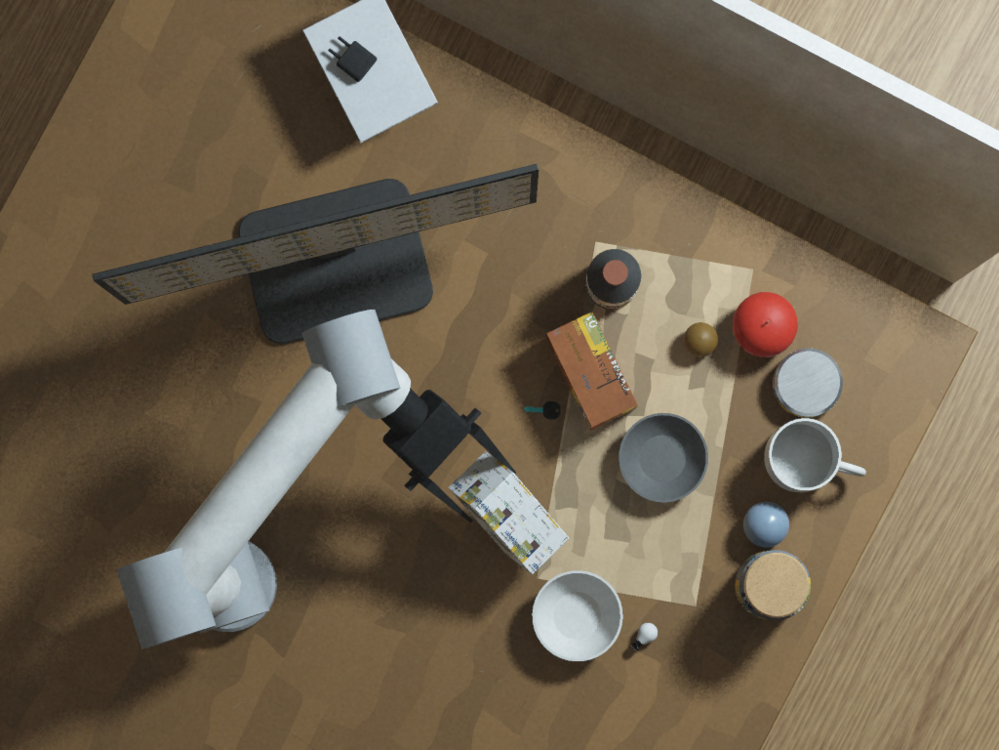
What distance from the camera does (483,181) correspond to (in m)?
3.821

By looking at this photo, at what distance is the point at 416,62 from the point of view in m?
4.208

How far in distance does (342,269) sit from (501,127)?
268 mm

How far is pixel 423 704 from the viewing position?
424.0 cm

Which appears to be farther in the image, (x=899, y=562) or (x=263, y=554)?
(x=899, y=562)

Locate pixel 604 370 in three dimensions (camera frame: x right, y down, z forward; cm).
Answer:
(12.9, -0.5, 419.0)

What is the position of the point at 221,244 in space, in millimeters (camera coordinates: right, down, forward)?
(-310, -146, 3817)

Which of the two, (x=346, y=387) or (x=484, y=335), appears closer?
(x=346, y=387)

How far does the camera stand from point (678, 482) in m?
4.247

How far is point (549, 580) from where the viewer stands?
4209mm

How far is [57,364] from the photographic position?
168.01 inches

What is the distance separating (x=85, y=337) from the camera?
4.269 m

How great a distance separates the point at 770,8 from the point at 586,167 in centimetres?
99.8

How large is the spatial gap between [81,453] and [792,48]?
101.7cm

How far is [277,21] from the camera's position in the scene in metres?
4.294

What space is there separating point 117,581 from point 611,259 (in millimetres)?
735
